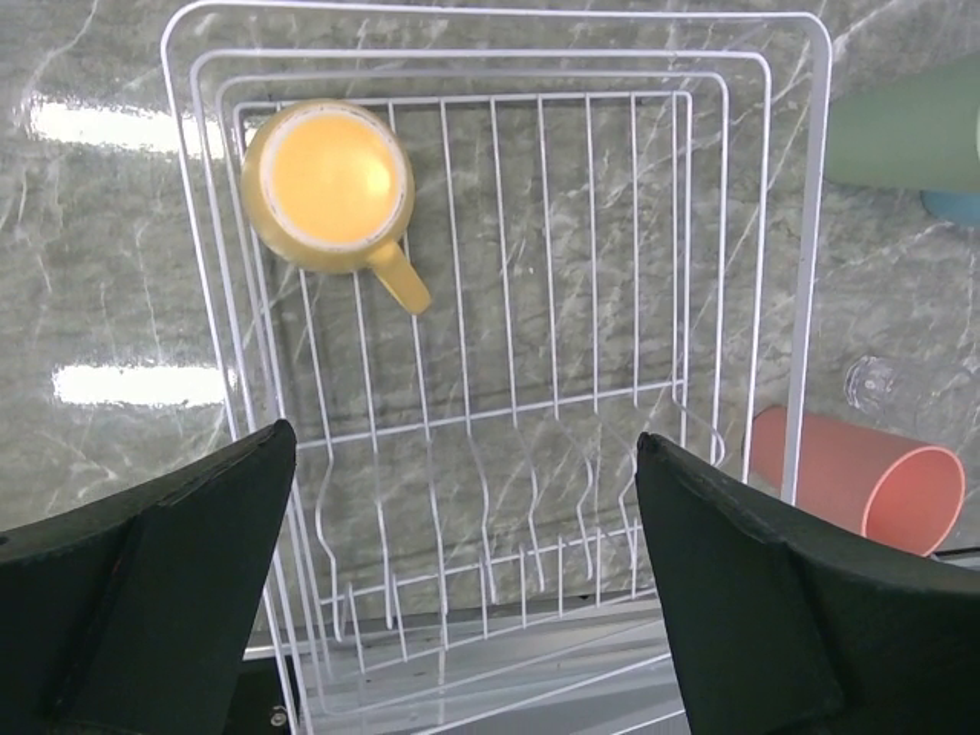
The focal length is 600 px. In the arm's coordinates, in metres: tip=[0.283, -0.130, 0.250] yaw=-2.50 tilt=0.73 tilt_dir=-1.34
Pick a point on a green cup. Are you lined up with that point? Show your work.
Green cup: at (907, 133)
Where the gripper would land if it went straight down: (350, 317)
Error right in the image ≈ 0.331 m
Error up in the image ≈ 0.114 m
Image right, in the arm's axes = (cos(yaw), sin(yaw)) = (cos(-2.50), sin(-2.50)) = (-0.801, -0.598)
Image up, in the arm's axes = (-sin(yaw), cos(yaw)) = (0.598, -0.801)
Move = error right * image right + error up * image up = 0.331 * (-0.801, -0.598) + 0.114 * (0.598, -0.801) = (-0.197, -0.289) m
Goal = tip + move = (0.283, -0.130) + (-0.197, -0.289) = (0.086, -0.419) m
Distance to move = sqrt((-0.197)^2 + (-0.289)^2) = 0.350 m
Lined up (within 0.02 m)? 0.350 >= 0.02, so no
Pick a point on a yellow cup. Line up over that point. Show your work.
Yellow cup: at (328, 184)
Where the gripper would land if it went straight down: (350, 317)
Error right in the image ≈ -0.021 m
Error up in the image ≈ 0.069 m
Image right, in the arm's axes = (cos(yaw), sin(yaw)) = (cos(-2.50), sin(-2.50)) = (-0.801, -0.598)
Image up, in the arm's axes = (-sin(yaw), cos(yaw)) = (0.598, -0.801)
Move = error right * image right + error up * image up = -0.021 * (-0.801, -0.598) + 0.069 * (0.598, -0.801) = (0.058, -0.043) m
Goal = tip + move = (0.283, -0.130) + (0.058, -0.043) = (0.341, -0.173) m
Distance to move = sqrt(0.058^2 + (-0.043)^2) = 0.072 m
Lined up to begin with (within 0.02 m)? 0.072 >= 0.02, so no
